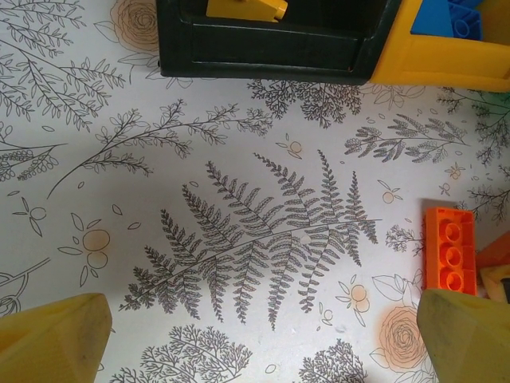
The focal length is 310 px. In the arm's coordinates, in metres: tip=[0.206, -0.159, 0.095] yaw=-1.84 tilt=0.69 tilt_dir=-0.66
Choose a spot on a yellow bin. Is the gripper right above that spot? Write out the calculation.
Yellow bin: at (413, 59)
Going straight down, the gripper lands at: (217, 280)
Offset right in the image ≈ 0.108 m
Offset up in the image ≈ 0.125 m
Image right, in the arm's axes = (cos(yaw), sin(yaw)) = (cos(-1.84), sin(-1.84)) = (-0.266, -0.964)
Image up, in the arm's axes = (-sin(yaw), cos(yaw)) = (0.964, -0.266)
Move = offset right × image right + offset up × image up = 0.108 × (-0.266, -0.964) + 0.125 × (0.964, -0.266) = (0.092, -0.137) m
New position = tip + move = (0.206, -0.159) + (0.092, -0.137) = (0.298, -0.296) m
Distance to move = √(0.092² + (-0.137)²) = 0.165 m
Lined up (within 0.02 m)? 0.165 ≥ 0.02, so no
